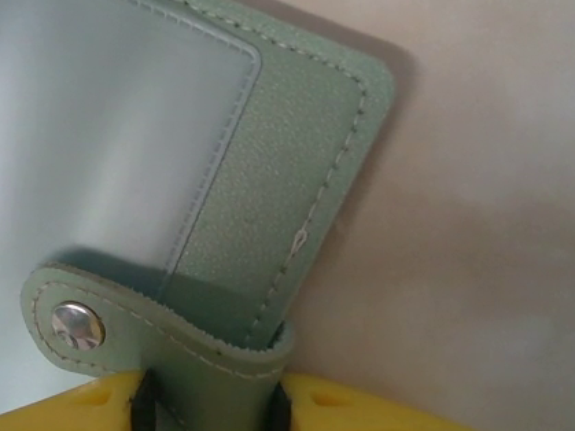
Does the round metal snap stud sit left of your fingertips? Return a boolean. True
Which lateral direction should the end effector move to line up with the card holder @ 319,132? Right
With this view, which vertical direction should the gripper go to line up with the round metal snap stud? Up
